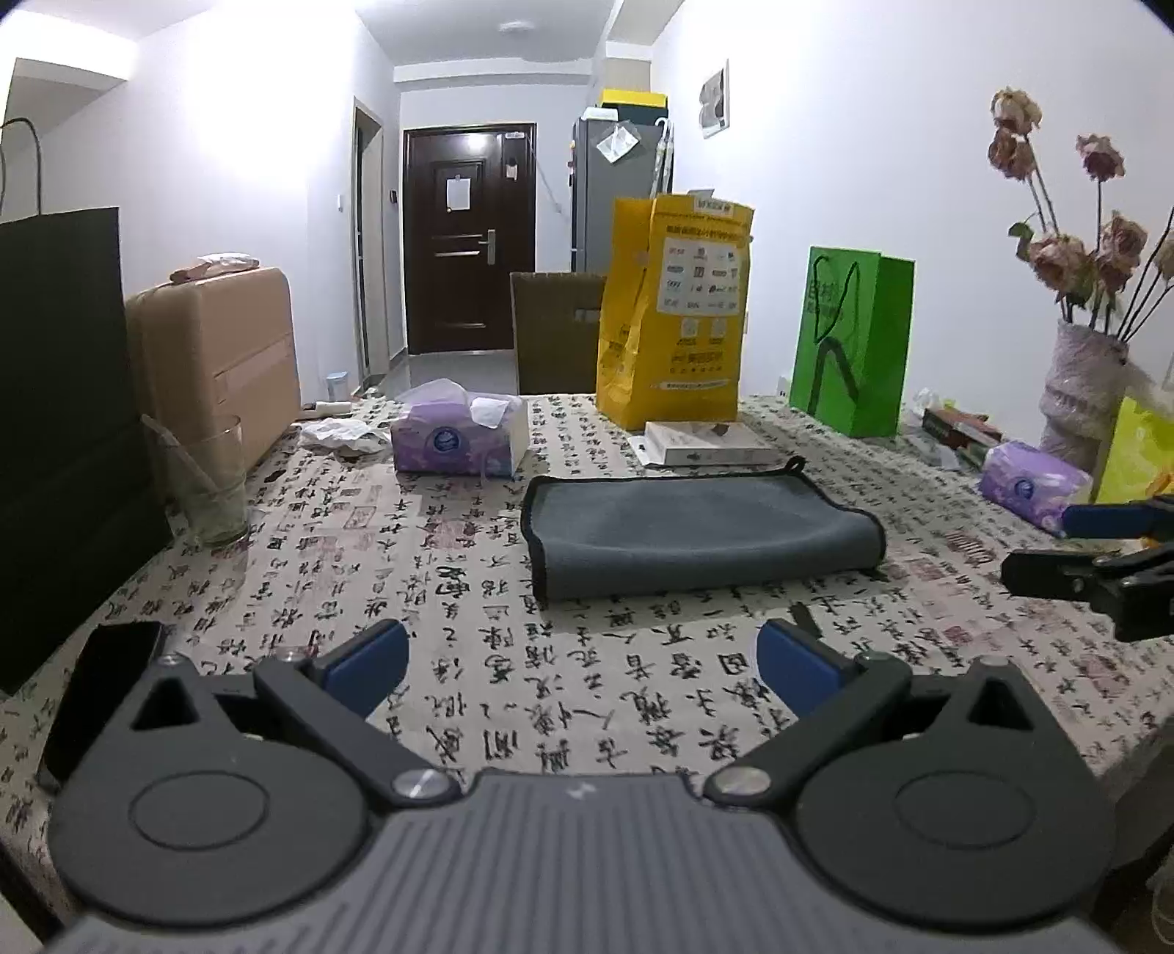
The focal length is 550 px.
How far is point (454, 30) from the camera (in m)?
2.829
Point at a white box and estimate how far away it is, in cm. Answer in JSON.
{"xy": [709, 445], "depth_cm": 60.4}
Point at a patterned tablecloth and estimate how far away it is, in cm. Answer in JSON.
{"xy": [514, 705], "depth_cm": 29.0}
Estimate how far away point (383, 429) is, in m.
0.707
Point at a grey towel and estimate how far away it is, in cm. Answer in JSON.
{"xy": [698, 533], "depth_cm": 43.8}
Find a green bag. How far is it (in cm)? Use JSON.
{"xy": [855, 342], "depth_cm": 69.0}
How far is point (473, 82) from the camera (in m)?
3.691
